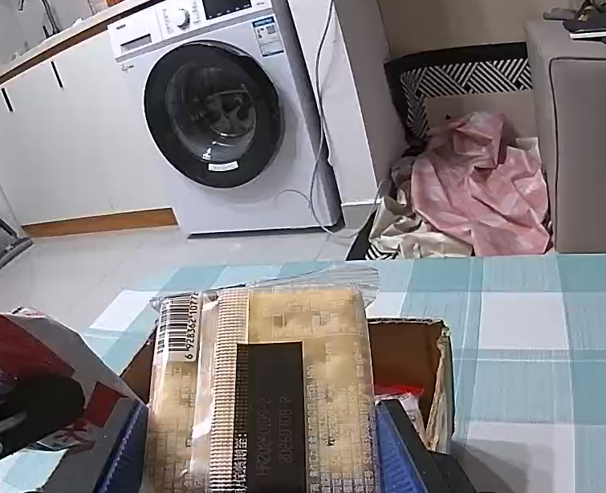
Need the camera-distance difference: the surface at 416,185 minus the surface at 314,432. [inches] Round it.
67 in.
How far away does the surface at 406,189 sit from the point where this was shot in inches? Round it.
74 in.
How far does the surface at 599,421 lie from the point of view of this shot in inches? Round it.
13 in.
